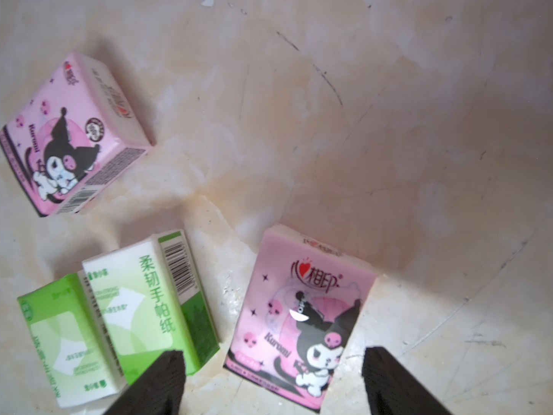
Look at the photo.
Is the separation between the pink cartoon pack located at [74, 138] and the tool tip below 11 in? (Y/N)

Y

